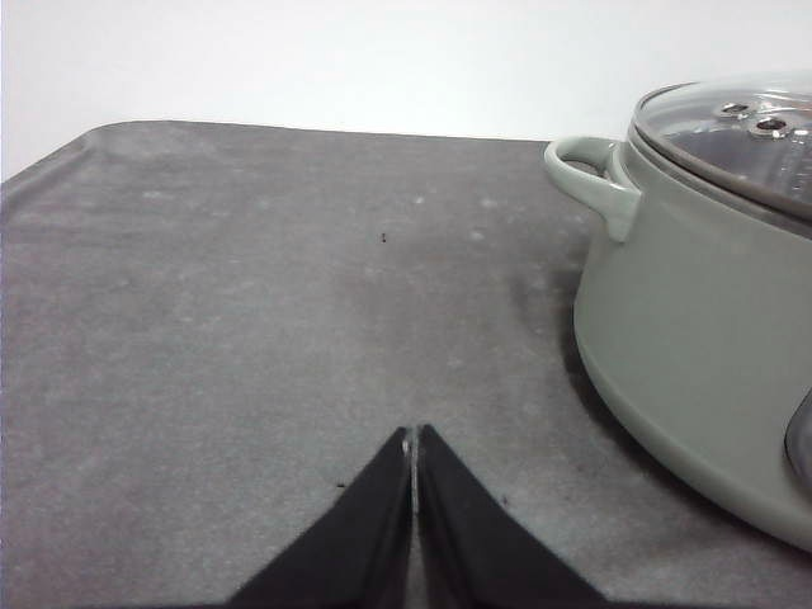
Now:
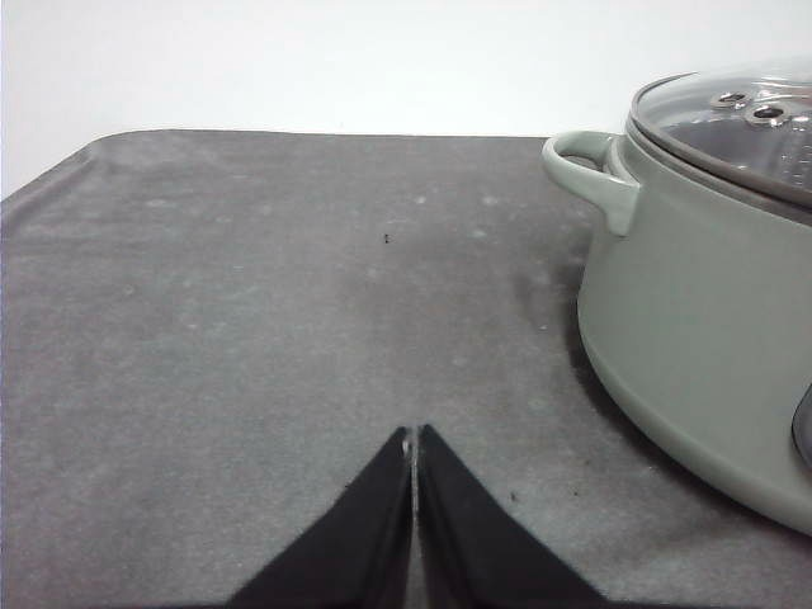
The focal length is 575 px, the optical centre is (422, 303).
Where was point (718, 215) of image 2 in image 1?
[718, 225]
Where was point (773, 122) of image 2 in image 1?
[775, 134]
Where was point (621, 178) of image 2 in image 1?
[621, 184]
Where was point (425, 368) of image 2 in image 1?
[420, 369]
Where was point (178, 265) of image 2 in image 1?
[173, 258]
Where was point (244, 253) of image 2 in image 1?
[240, 247]
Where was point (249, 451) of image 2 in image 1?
[240, 447]
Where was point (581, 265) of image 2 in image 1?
[578, 271]
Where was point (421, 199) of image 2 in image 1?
[420, 199]
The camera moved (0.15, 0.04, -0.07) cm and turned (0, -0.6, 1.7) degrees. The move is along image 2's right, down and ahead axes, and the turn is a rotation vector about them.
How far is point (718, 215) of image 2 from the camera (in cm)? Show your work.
In image 1: (718, 225)
Lens distortion: small
With the camera's turn undone = (718, 225) rotated by (0, 0.6, -1.7) degrees = (723, 216)
Shift in x = 723 - 718 = 5 px, too small to triangulate
Depth by eye ~ 20.4 cm
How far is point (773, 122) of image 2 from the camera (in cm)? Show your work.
In image 1: (775, 134)
Lens distortion: small
With the camera's turn undone = (775, 134) rotated by (0, 0.6, -1.7) degrees = (778, 122)
Shift in x = 778 - 773 = 5 px, too small to triangulate
Depth by eye ~ 21.3 cm
